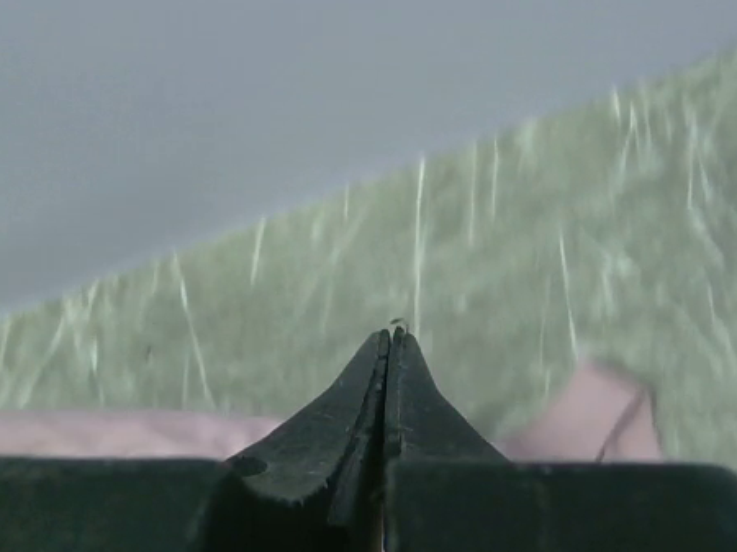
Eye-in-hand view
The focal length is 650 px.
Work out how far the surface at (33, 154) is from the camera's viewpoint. 46.4 cm.
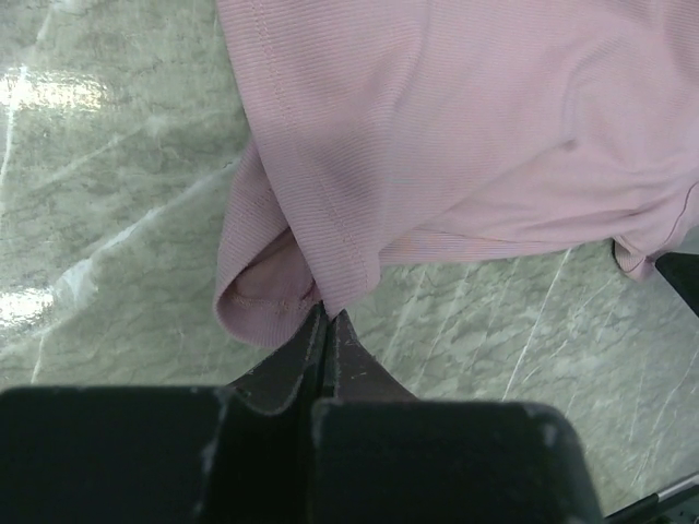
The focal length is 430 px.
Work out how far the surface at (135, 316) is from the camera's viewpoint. 17.2 cm.
